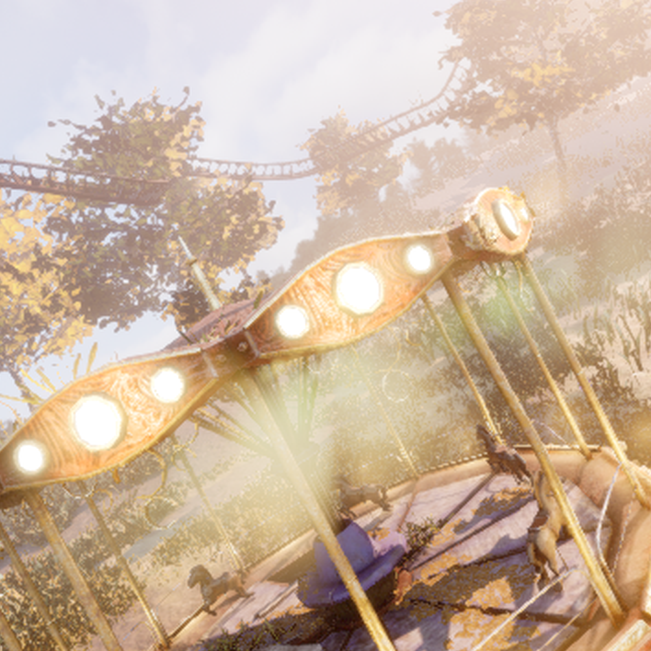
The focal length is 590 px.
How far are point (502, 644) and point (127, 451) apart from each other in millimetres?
4042

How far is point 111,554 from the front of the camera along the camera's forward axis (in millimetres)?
19756

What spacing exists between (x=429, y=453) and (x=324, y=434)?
22.6ft

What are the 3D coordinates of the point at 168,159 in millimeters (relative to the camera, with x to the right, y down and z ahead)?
(-10422, -10936, 39686)

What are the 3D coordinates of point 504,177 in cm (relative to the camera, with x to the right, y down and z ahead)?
(1743, -1421, 5784)

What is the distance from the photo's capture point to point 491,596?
6.30 meters

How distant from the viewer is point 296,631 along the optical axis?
7.83m

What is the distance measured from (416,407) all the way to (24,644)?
41.7ft

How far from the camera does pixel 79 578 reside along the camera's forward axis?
4.41m

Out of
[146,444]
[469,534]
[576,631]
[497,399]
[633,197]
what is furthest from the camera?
[633,197]

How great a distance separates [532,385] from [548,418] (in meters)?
1.28

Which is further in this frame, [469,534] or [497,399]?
[497,399]

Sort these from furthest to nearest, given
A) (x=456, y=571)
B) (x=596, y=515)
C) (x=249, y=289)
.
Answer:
(x=249, y=289)
(x=456, y=571)
(x=596, y=515)

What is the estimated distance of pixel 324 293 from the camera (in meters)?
4.19

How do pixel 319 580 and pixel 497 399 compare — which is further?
pixel 497 399

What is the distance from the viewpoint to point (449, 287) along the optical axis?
16.1 feet

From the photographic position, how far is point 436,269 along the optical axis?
4.55 metres

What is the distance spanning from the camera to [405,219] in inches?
2362

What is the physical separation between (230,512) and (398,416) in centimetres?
619

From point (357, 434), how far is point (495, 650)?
1400cm

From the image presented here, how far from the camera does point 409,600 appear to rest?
711cm

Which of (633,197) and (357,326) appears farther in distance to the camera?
(633,197)

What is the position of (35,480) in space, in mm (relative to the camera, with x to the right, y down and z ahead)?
(-2031, 1099, 4087)
